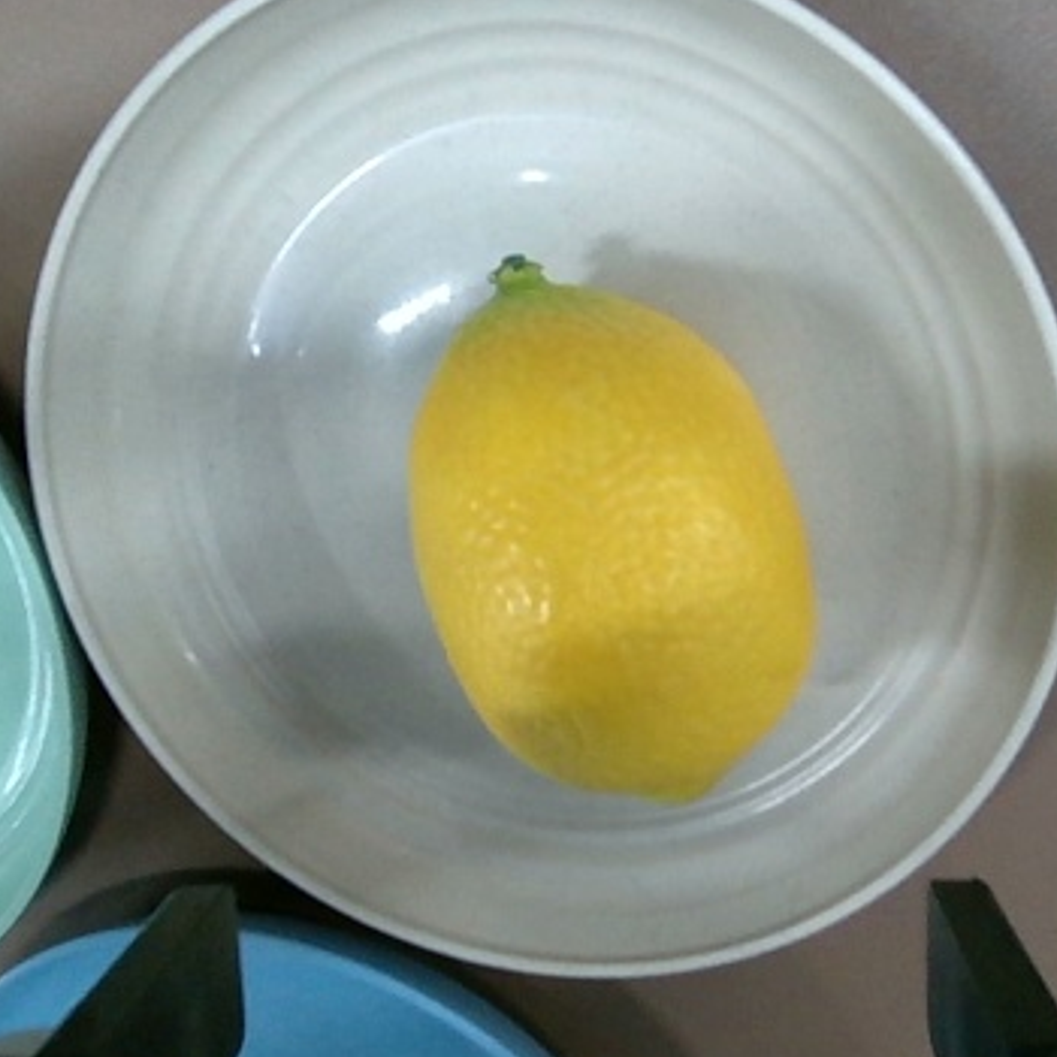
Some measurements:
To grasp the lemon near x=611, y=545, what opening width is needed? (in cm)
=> 7.0 centimetres
